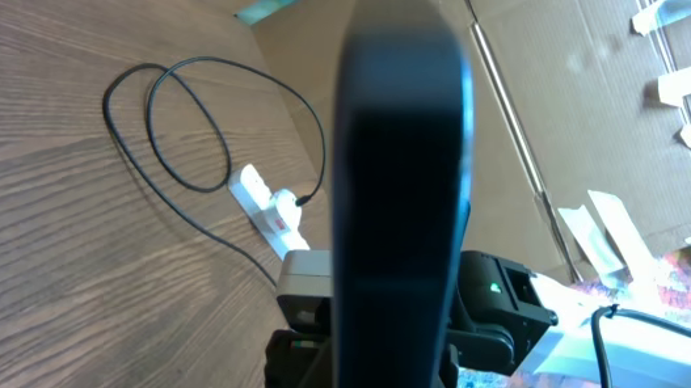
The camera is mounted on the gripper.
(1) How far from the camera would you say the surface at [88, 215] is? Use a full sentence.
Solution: The surface at [88, 215] lies at roughly 36.1 cm from the camera.
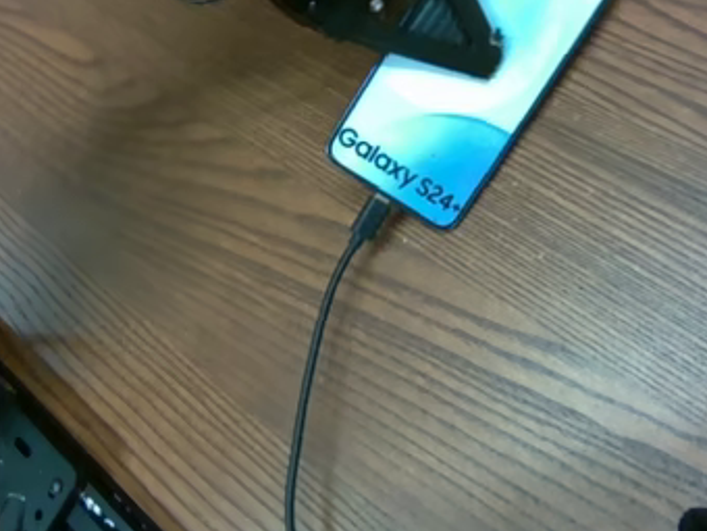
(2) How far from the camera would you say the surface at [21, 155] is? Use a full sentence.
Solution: The surface at [21, 155] lies at roughly 47.7 cm from the camera.
